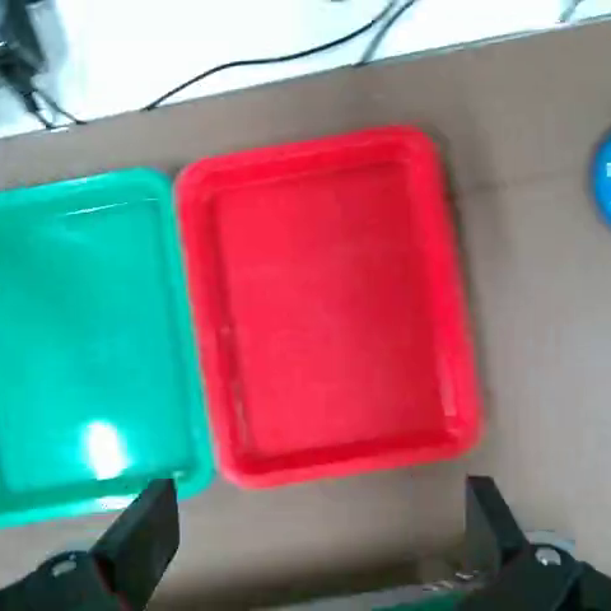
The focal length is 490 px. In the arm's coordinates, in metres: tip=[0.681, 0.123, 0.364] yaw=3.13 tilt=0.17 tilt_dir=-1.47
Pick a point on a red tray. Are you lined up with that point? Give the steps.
Red tray: pixel (327, 293)
Going straight down, the gripper lands at: (353, 378)
Offset right in the image ≈ -0.026 m
Offset up in the image ≈ 0.088 m
Image right, in the arm's axes = (cos(yaw), sin(yaw)) = (cos(3.13), sin(3.13)) = (-1.000, 0.012)
Image up, in the arm's axes = (-sin(yaw), cos(yaw)) = (-0.012, -1.000)
Move = offset right · image right + offset up · image up = -0.026 · (-1.000, 0.012) + 0.088 · (-0.012, -1.000) = (0.025, -0.088) m
Goal = tip + move = (0.681, 0.123) + (0.025, -0.088) = (0.706, 0.035) m
Distance to move = √(0.025² + (-0.088)²) = 0.091 m
Lined up (within 0.02 m)? 0.091 ≥ 0.02, so no
